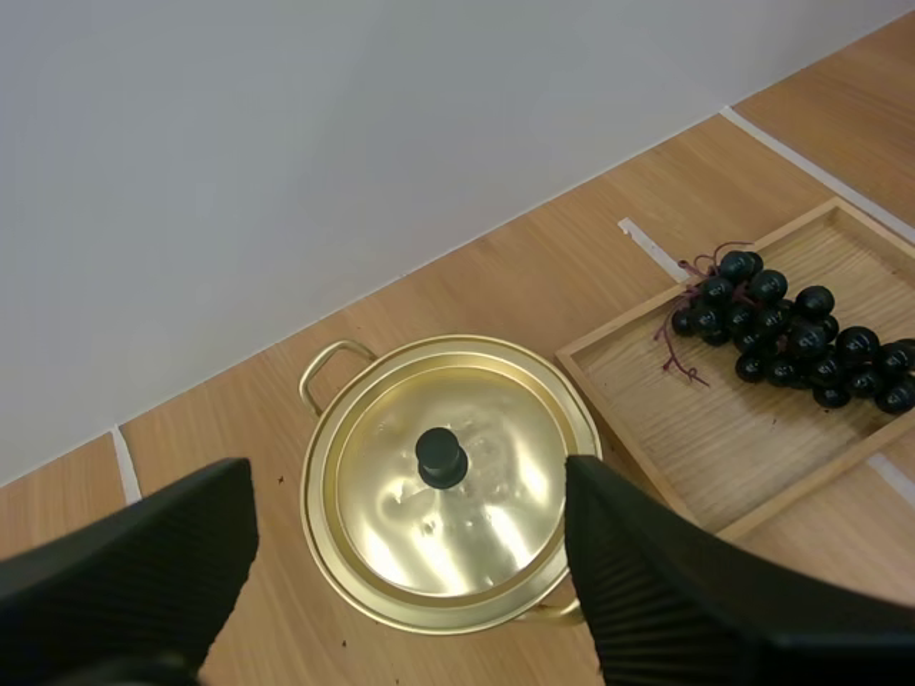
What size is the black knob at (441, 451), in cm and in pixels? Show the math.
True size ≈ 3.3 cm
Endpoints: (441, 428), (441, 488)
Size in the image = 488 - 428 = 60 px
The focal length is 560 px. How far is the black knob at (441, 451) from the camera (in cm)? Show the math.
Distance from the camera = focal length × true size / size in the image = 560 × 3.3 / 60 = 30.8 cm
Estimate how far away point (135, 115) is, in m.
0.29
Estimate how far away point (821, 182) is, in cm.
46.8
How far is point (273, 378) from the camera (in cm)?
45.2
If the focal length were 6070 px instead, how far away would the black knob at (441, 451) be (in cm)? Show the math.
Distance from the camera = focal length × true size / size in the image = 6070 × 3.3 / 60 = 333.9 cm
